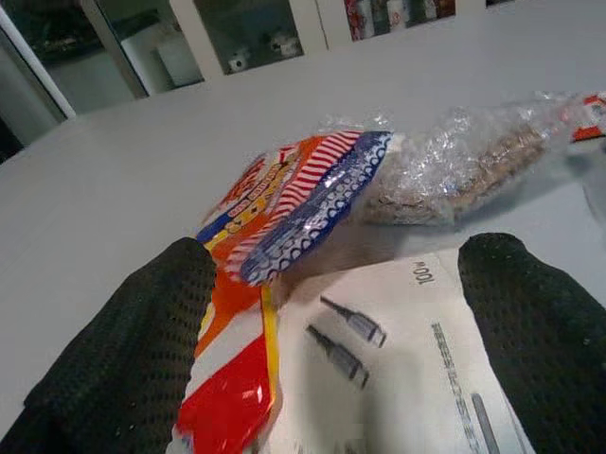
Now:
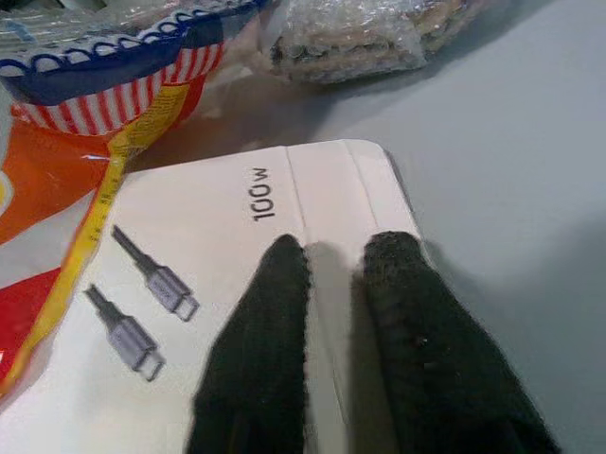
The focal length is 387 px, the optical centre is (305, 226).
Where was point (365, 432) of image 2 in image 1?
out of view
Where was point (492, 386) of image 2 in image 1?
on the gripper
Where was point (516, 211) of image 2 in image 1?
hidden
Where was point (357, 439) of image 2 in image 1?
out of view
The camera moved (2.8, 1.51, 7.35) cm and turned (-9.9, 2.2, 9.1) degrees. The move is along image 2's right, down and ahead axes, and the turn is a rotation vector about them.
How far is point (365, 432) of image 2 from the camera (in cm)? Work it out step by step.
In image 1: out of view, so can't triangulate
Depth ≈ 7.8 cm
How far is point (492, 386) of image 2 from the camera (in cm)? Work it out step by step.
In image 1: it moves with the camera, so can't triangulate
Depth ≈ 5.9 cm
